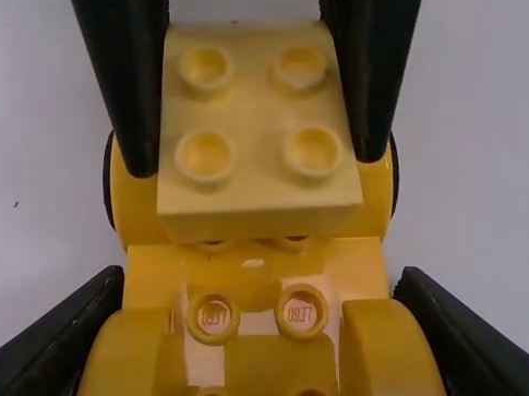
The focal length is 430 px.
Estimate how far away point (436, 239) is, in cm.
10.5
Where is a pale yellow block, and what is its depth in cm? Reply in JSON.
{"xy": [251, 111], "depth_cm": 7.5}
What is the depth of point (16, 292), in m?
0.10
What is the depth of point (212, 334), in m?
0.08
